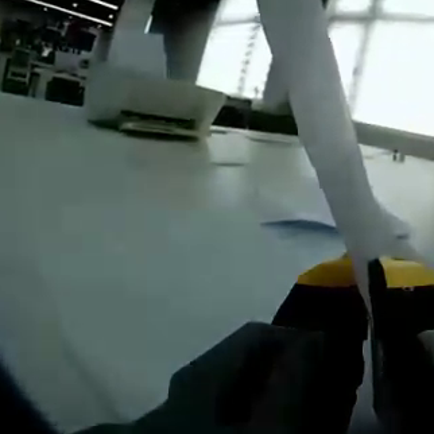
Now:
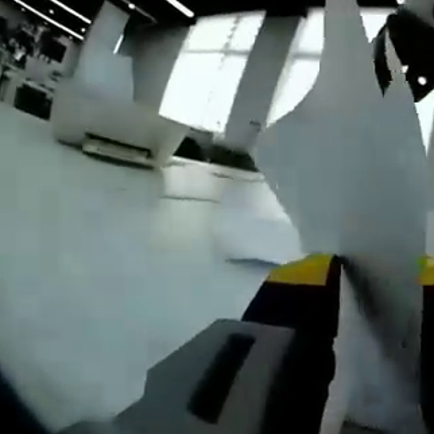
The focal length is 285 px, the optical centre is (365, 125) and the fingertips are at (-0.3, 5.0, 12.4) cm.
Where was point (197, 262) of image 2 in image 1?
[243, 229]
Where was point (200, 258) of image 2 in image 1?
[246, 224]
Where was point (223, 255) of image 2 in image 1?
[270, 220]
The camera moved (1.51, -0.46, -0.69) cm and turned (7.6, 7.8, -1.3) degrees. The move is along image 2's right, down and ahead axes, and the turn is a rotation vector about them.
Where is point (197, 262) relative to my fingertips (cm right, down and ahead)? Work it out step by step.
Same point in image 1: (243, 229)
Lens distortion: too large to triangulate
Depth ≈ 24.1 cm
Right of the camera ≈ -18.2 cm
Down from the camera ≈ 14.7 cm
Offset = (right, down, depth) − fingertips = (-18.2, 14.7, 24.1) − (-0.3, 5.0, 12.4) = (-17.9, 9.7, 11.7) cm
Between the fingers? no
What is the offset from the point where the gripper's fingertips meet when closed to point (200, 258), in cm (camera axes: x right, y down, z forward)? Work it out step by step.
Same point in image 1: (246, 224)
Lens distortion: too large to triangulate
Depth ≈ 25.3 cm
Right of the camera ≈ -18.5 cm
Down from the camera ≈ 14.8 cm
Offset = (right, down, depth) − fingertips = (-18.5, 14.8, 25.3) − (-0.3, 5.0, 12.4) = (-18.2, 9.8, 12.9) cm
Between the fingers? no
